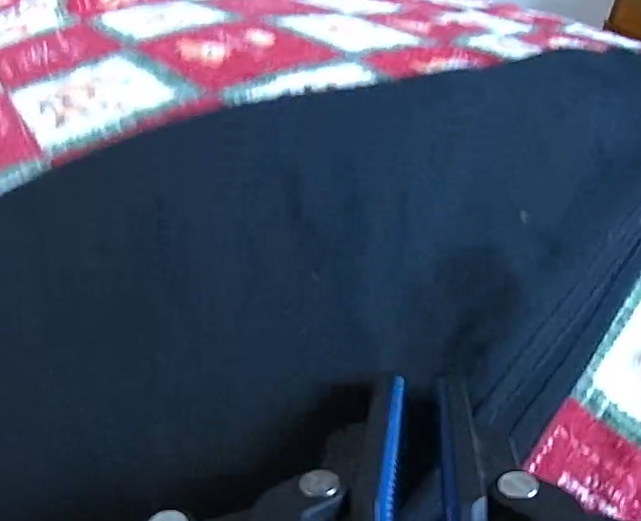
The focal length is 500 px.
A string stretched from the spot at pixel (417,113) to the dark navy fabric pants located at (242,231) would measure 100 mm.
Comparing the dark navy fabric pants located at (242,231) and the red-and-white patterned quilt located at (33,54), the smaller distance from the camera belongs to the dark navy fabric pants.
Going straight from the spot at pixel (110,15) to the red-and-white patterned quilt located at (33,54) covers 83 mm.
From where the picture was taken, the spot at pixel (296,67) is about 256 mm away.
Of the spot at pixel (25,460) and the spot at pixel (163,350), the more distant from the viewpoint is the spot at pixel (163,350).
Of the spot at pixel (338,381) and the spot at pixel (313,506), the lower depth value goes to the spot at pixel (313,506).
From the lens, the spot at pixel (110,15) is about 327 mm away.
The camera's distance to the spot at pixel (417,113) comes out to 200 mm.
